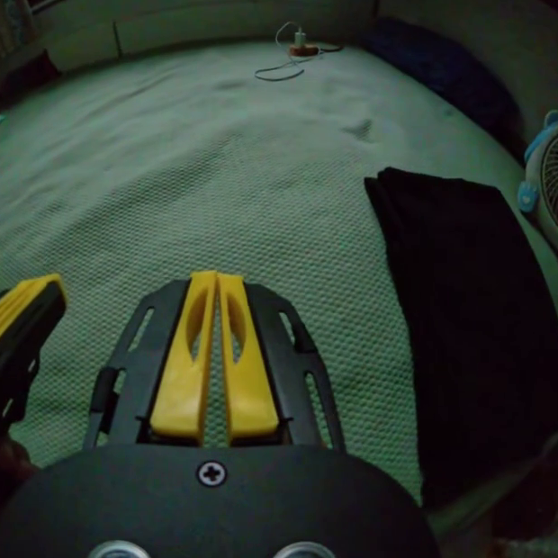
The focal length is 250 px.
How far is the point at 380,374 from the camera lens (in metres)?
0.239

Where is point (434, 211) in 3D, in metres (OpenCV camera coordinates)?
(0.212, -0.087, 0.305)

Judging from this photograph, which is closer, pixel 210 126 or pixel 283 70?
pixel 210 126

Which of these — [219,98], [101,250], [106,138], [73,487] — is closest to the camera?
[73,487]

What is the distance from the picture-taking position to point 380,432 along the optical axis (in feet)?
0.700

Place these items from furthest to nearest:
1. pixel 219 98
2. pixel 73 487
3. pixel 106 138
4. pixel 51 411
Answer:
pixel 219 98 → pixel 106 138 → pixel 51 411 → pixel 73 487

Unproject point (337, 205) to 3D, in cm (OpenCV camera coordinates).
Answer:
(8.2, -9.8, 33.6)

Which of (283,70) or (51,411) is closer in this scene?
(51,411)

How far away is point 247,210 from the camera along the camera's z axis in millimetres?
323

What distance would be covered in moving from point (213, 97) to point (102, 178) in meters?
0.362

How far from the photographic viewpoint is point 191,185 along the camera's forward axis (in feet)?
1.119

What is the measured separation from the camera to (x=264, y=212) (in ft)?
1.056

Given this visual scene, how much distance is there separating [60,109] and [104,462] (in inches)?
40.48

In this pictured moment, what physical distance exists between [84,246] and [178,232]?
0.141 metres

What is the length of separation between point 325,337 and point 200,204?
23.4 cm

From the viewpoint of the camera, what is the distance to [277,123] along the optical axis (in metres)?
0.441

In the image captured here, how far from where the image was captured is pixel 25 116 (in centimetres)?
51.7

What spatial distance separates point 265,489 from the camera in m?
0.042

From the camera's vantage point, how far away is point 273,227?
31.1 cm

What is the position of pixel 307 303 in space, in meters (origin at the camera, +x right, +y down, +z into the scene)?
(0.030, 0.025, 0.266)

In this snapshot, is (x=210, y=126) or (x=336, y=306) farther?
(x=210, y=126)

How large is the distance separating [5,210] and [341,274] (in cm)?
60.9

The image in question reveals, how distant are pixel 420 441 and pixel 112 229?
1.483 ft
